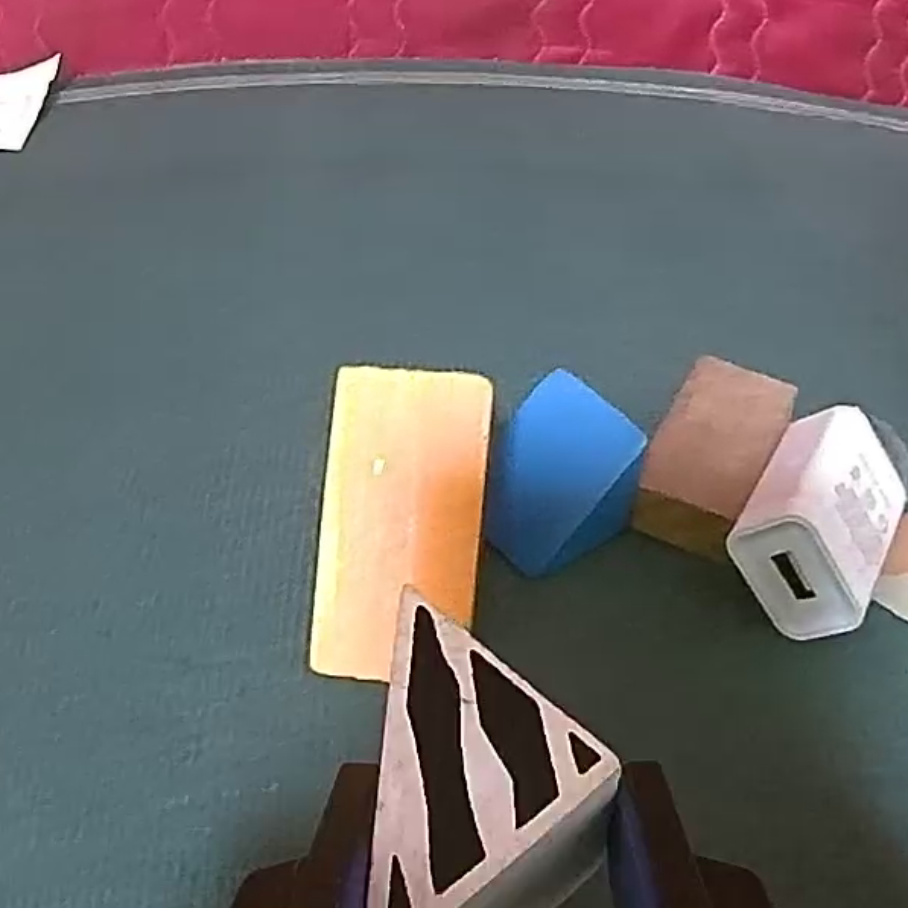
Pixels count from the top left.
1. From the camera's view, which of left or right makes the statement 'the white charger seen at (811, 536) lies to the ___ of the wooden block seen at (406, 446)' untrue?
left
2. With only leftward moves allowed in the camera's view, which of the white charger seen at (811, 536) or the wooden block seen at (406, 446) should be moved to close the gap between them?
the white charger
